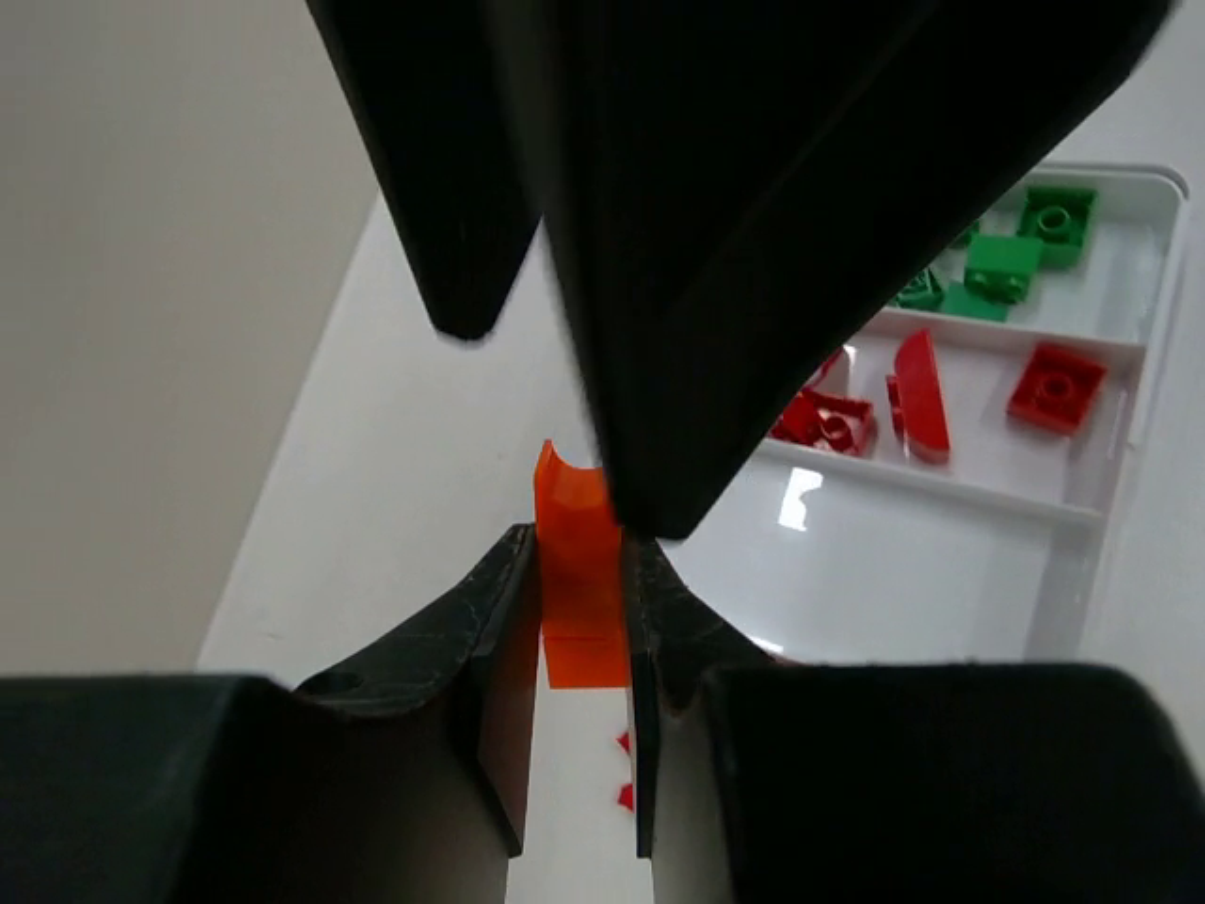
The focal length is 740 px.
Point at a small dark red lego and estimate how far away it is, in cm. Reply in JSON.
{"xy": [1060, 385], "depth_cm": 34.9}
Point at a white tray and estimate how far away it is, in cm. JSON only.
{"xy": [885, 556], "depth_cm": 37.7}
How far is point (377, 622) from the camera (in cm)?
49.5
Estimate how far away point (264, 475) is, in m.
0.566
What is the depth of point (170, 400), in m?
0.484
